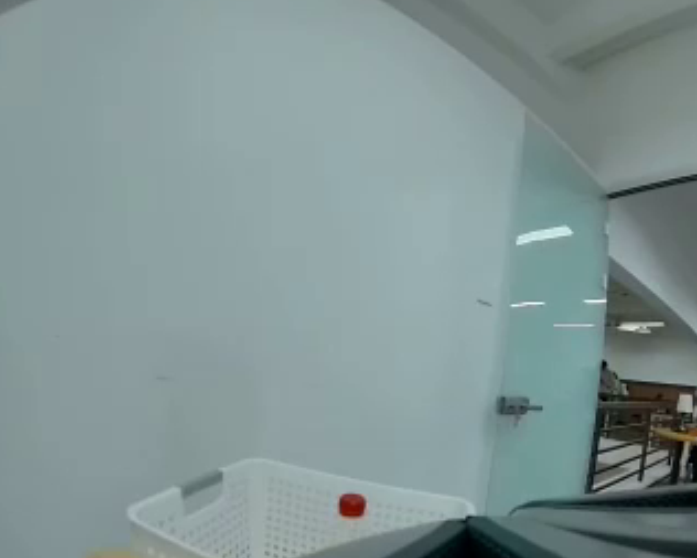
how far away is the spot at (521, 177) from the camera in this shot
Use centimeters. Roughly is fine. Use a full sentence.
Looking through the camera, the spot at (521, 177) is about 149 cm away.
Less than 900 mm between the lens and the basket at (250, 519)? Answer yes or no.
yes
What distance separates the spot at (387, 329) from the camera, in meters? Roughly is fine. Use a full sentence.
From where the picture was taken, the spot at (387, 329) is about 1.12 m away.
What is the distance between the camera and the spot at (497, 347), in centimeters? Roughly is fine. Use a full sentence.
The estimated depth of the spot at (497, 347) from the camera is 128 cm.
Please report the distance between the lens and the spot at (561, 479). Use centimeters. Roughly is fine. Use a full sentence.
In this image, the depth of the spot at (561, 479) is roughly 127 cm.
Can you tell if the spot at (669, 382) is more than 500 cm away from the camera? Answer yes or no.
no
